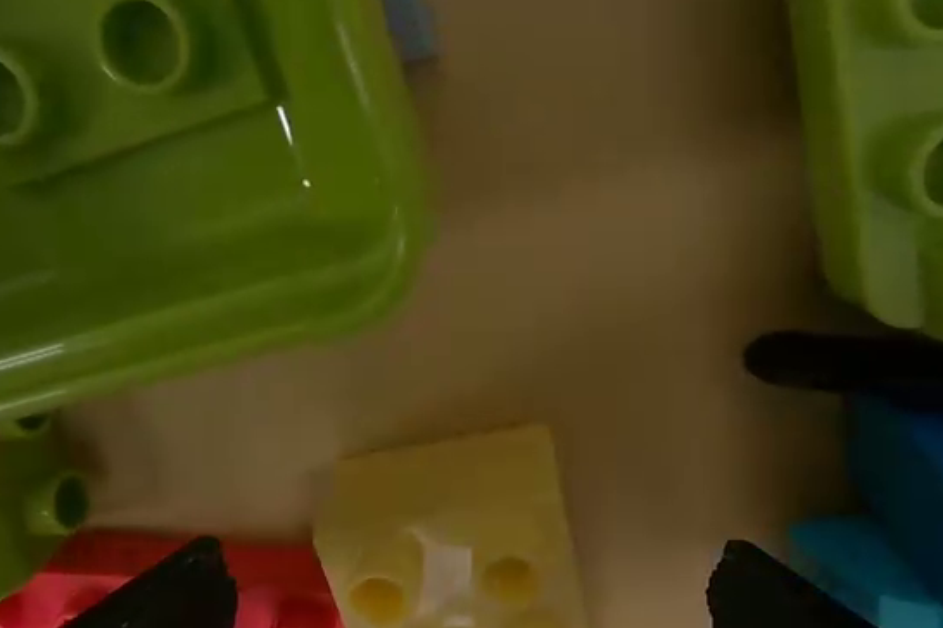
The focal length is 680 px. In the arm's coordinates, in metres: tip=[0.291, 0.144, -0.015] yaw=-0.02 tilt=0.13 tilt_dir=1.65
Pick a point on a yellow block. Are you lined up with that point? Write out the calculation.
Yellow block: at (468, 580)
Spot straight below the gripper: (468, 578)
Error right in the picture ≈ 0.000 m
Error up in the picture ≈ 0.004 m
Picture right, in the arm's axes = (cos(yaw), sin(yaw)) = (cos(-0.02), sin(-0.02)) = (1.000, -0.020)
Picture up, in the arm's axes = (-sin(yaw), cos(yaw)) = (0.020, 1.000)
Move = error right × picture right + error up × picture up = 0.000 × (1.000, -0.020) + 0.004 × (0.020, 1.000) = (0.000, 0.004) m
Goal = tip + move = (0.291, 0.144) + (0.000, 0.004) = (0.291, 0.148) m
Distance to move = √(0.000² + 0.004²) = 0.004 m
Lined up (within 0.02 m)? 0.004 < 0.02, so yes
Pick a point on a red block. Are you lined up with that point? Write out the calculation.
Red block: at (270, 621)
Spot straight below the gripper: (468, 578)
Error right in the picture ≈ -0.029 m
Error up in the picture ≈ -0.010 m
Picture right, in the arm's axes = (cos(yaw), sin(yaw)) = (cos(-0.02), sin(-0.02)) = (1.000, -0.020)
Picture up, in the arm's axes = (-sin(yaw), cos(yaw)) = (0.020, 1.000)
Move = error right × picture right + error up × picture up = -0.029 × (1.000, -0.020) + (-0.010) × (0.020, 1.000) = (-0.029, -0.009) m
Goal = tip + move = (0.291, 0.144) + (-0.029, -0.009) = (0.262, 0.135) m
Distance to move = √((-0.029)² + (-0.009)²) = 0.030 m
Lined up (within 0.02 m)? 0.030 ≥ 0.02, so no
